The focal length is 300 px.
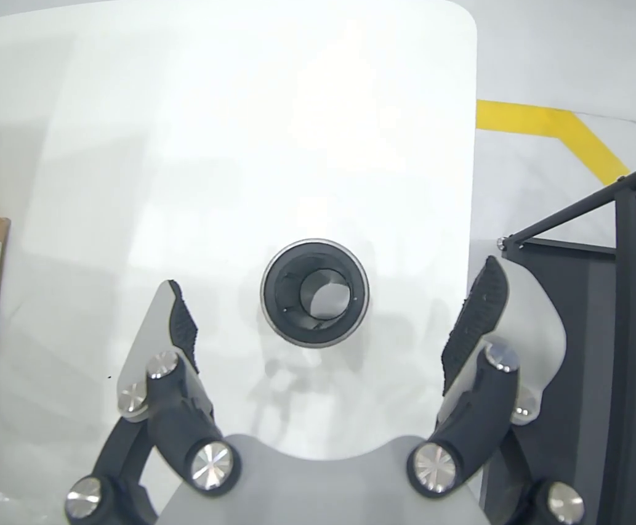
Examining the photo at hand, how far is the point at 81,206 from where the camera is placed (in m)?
0.23

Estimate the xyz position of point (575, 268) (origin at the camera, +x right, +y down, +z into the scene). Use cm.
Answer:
(68.4, 1.7, 71.4)

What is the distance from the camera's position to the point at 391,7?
22.2cm

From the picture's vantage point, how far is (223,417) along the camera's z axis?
200 mm

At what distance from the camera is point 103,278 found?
224 millimetres

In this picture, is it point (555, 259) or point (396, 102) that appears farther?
point (555, 259)

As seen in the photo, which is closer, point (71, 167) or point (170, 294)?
point (170, 294)

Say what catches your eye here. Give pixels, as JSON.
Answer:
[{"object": "roll", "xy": [314, 302]}]

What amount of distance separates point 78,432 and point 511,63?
129.7 cm

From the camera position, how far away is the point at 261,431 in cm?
19.6

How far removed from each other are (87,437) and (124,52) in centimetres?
30.9

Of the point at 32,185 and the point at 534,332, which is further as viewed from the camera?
the point at 32,185

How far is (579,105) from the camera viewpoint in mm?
833

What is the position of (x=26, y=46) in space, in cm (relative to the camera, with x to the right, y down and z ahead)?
(-27.8, -20.5, 26.1)

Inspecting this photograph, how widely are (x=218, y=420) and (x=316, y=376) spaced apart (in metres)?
0.07

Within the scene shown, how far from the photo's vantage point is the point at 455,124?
204 mm

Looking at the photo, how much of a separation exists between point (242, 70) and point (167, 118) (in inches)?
2.75

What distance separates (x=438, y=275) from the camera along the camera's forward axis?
0.634ft
